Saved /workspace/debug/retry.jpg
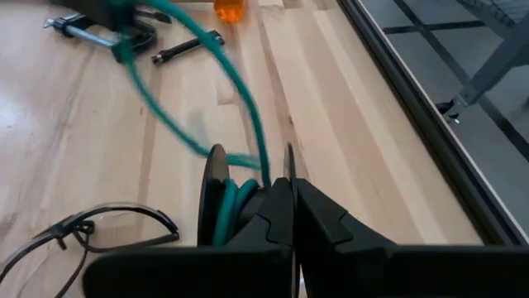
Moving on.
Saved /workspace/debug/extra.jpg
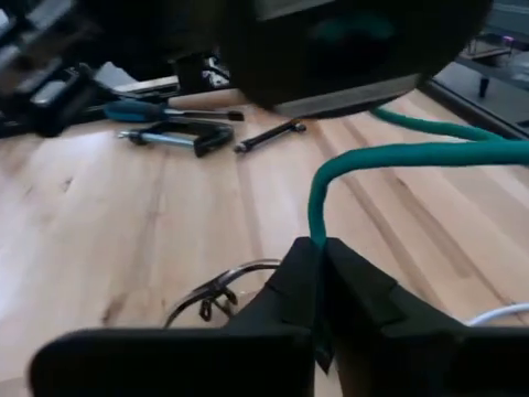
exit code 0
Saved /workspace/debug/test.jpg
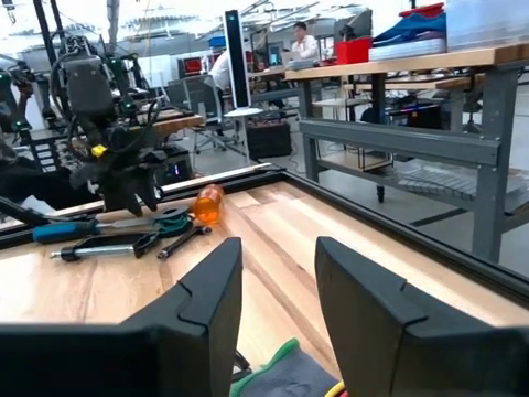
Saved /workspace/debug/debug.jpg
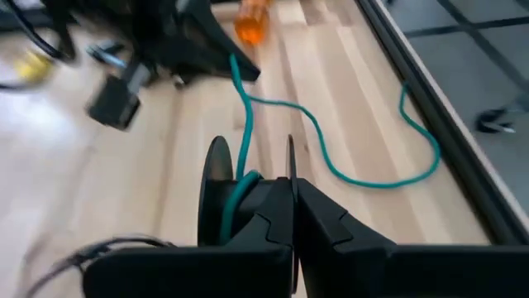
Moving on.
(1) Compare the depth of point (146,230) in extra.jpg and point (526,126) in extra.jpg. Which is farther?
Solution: point (526,126) in extra.jpg
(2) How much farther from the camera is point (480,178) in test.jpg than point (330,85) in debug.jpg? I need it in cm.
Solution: 93 centimetres
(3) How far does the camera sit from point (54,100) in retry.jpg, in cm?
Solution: approximately 34 centimetres
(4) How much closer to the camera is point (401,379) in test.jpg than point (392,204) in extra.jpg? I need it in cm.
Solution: 30 centimetres
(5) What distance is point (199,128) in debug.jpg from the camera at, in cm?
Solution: approximately 35 centimetres
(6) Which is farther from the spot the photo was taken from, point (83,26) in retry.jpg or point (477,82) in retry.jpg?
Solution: point (477,82) in retry.jpg
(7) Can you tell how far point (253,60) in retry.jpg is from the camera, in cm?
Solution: approximately 39 centimetres
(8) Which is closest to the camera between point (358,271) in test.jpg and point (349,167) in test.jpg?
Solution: point (358,271) in test.jpg
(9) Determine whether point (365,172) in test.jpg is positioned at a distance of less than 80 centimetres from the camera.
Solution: no
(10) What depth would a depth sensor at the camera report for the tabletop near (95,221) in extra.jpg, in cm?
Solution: approximately 41 centimetres
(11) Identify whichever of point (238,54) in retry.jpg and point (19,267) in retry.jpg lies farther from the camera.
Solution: point (238,54) in retry.jpg
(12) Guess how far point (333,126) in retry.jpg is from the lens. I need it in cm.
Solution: approximately 32 centimetres
